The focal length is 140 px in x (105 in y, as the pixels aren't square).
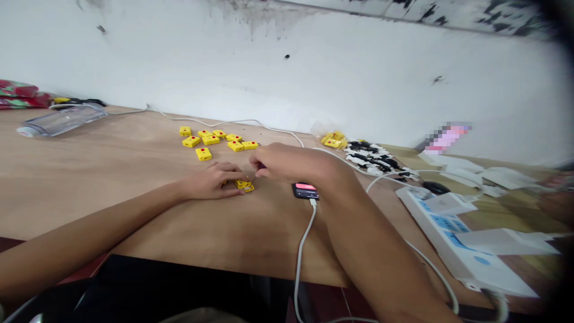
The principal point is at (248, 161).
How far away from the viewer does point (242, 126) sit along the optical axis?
60.1cm

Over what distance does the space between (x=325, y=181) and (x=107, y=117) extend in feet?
2.510

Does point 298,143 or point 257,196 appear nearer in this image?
point 257,196

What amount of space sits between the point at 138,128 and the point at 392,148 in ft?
3.388

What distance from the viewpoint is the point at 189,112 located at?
61.4 centimetres

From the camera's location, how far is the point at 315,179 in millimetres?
146

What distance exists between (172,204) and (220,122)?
47.0 cm

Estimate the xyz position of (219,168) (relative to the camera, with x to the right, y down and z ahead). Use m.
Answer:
(-0.059, 0.018, 0.293)

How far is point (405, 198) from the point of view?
353 mm

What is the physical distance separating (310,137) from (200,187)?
0.521m

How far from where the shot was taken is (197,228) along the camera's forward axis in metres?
0.246

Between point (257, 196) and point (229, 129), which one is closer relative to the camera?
point (257, 196)

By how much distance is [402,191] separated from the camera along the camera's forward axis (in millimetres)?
366

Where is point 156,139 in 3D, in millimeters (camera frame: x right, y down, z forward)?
(-291, -93, 451)

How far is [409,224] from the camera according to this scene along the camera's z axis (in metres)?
0.315

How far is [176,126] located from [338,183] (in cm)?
56.7

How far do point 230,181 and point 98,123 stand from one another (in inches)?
22.06

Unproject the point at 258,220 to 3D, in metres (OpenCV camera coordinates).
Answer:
(0.020, 0.147, 0.269)

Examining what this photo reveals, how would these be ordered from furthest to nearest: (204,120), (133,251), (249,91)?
(204,120)
(249,91)
(133,251)

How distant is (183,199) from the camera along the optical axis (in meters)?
0.262

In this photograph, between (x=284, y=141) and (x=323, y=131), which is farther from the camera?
(x=323, y=131)

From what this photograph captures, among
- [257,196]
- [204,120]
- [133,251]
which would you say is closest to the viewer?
[133,251]

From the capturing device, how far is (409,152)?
2.105 feet
